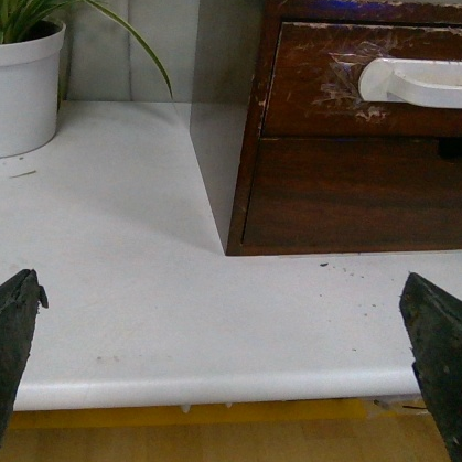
Input: From the jaws, how far left or right is the drawer at (329, 193)? [centimeters]
Output: right by 11.2
Input: How far in front of the end effector tip, along its axis, is the drawer at (329, 193)? [centimeters] Number only.
Output: 22.8
